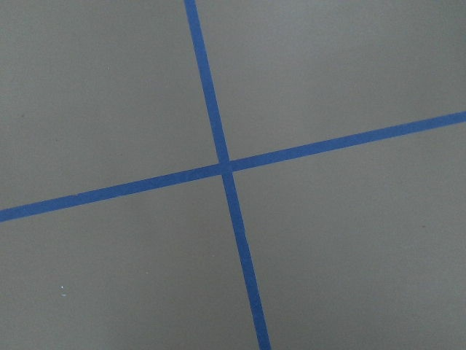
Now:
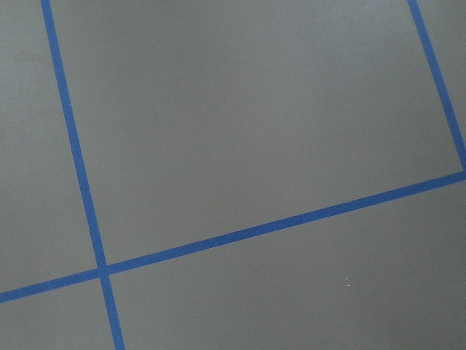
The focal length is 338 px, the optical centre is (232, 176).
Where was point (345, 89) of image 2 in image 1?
[87, 57]
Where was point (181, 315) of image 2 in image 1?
out of view
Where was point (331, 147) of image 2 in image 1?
[63, 127]
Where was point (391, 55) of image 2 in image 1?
[147, 19]
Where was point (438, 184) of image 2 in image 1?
[189, 178]
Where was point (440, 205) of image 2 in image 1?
[189, 202]
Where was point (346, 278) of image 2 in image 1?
[68, 286]
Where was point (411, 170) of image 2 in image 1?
[158, 159]
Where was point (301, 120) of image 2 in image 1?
[29, 92]
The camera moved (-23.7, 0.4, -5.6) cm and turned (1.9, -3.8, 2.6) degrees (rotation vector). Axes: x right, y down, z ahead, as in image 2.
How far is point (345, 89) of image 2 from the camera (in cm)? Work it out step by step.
Match in image 1: (87, 57)
Lens distortion: small
With the camera's turn undone = (87, 57) rotated by (-1.9, 3.8, -2.6) degrees = (109, 78)
Disparity in x = 109 - 345 = -236 px
Pixels from centre = 109 - 232 = -123 px
Depth = (focal length * move right - pixels from centre * move ahead) / disparity = (338 * (-23.7) - (-123) * (-5.6)) / (-236) = (-8010.6 - 688.8) / (-236) = -8699.4 / (-236) = 36.9 cm
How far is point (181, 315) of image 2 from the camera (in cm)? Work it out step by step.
Match in image 1: out of view, so can't triangulate
Depth ≈ 35.2 cm
